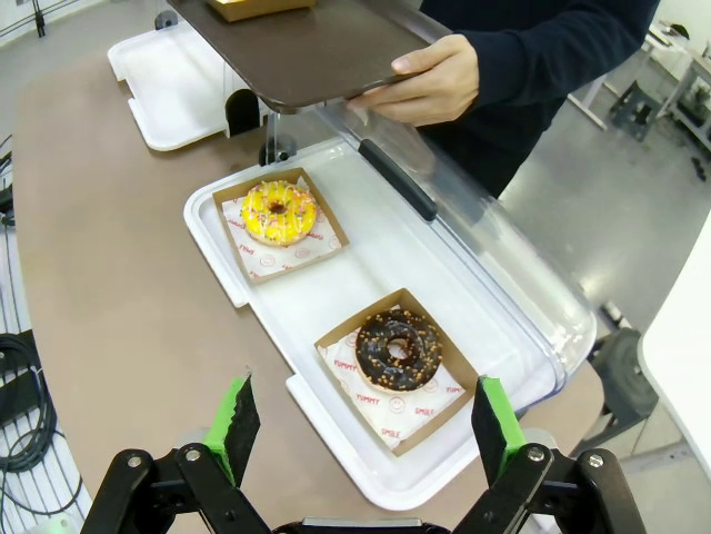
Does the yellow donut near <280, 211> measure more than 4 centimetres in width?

yes

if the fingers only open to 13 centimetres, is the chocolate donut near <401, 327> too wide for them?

no

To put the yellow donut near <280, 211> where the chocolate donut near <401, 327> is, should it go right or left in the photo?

right

